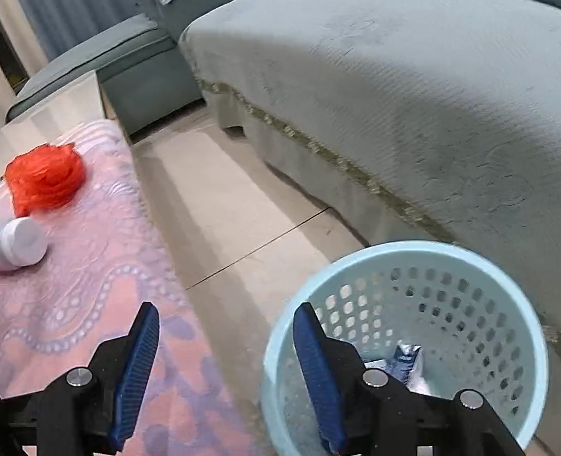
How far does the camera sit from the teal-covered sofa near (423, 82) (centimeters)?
31.3 cm
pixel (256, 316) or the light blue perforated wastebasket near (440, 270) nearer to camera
the light blue perforated wastebasket near (440, 270)
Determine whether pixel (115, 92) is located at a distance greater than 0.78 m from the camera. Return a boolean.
true
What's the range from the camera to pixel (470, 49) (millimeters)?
296 mm
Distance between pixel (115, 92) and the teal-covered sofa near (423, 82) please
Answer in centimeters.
117.3 cm
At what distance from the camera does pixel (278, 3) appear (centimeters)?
64.6 cm
